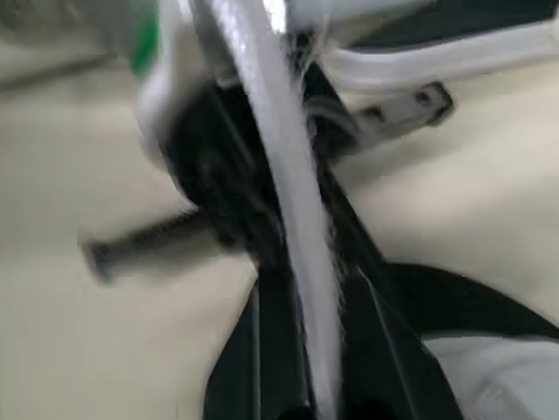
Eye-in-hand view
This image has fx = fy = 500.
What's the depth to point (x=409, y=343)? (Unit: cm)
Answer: 6.7
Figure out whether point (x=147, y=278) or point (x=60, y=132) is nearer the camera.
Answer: point (x=147, y=278)
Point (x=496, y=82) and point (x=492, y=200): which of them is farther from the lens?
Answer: point (x=496, y=82)
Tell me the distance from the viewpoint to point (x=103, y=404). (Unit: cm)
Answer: 15.6
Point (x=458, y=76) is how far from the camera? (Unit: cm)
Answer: 24.1
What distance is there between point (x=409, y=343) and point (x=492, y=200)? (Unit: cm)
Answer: 15.4
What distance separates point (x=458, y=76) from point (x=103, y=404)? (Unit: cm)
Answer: 20.9
